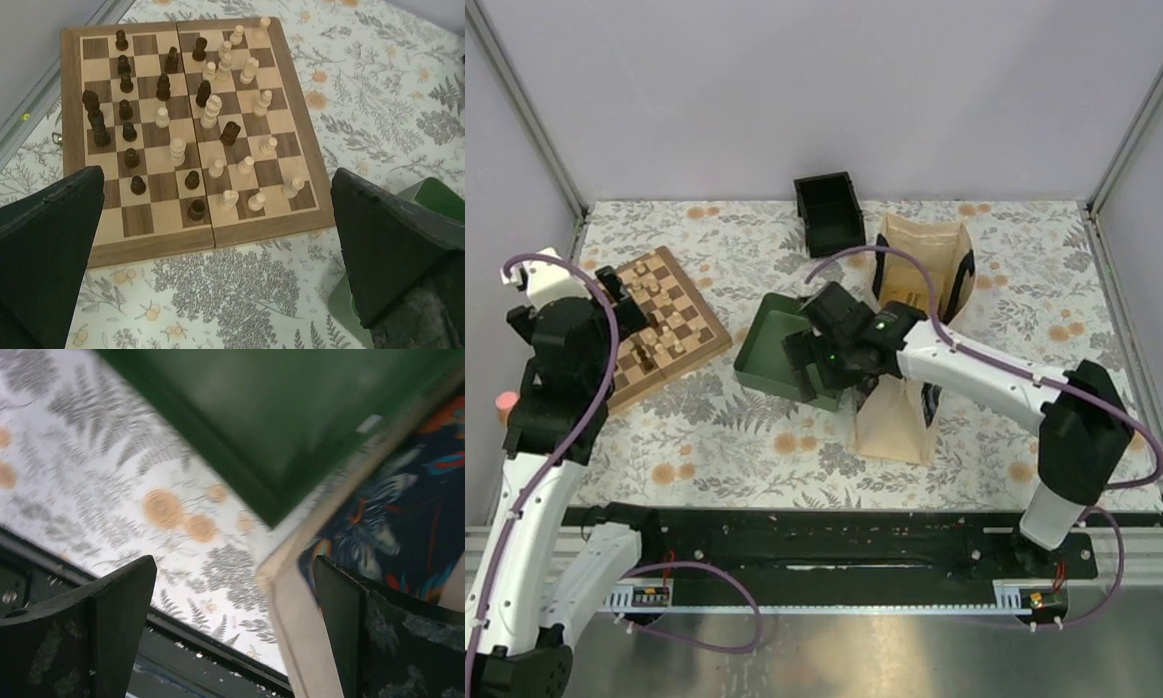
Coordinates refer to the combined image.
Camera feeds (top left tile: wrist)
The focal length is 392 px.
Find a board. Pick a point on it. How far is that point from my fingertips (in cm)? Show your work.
Where the fingertips would meet: at (215, 175), depth ≈ 14.9 cm
Board: at (160, 247), depth ≈ 38.5 cm
Ahead = object depth − fingertip depth = 38.5 − 14.9 = 23.6 cm
Right of the fingertips ≈ -5.7 cm
Down from the fingertips ≈ 10.2 cm
Distance = √(ahead² + right² + down²) = √(23.6² + (-5.7)² + 10.2²) = 26.3 cm
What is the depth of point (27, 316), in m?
0.09
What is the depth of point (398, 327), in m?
0.09
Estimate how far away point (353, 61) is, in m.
0.56
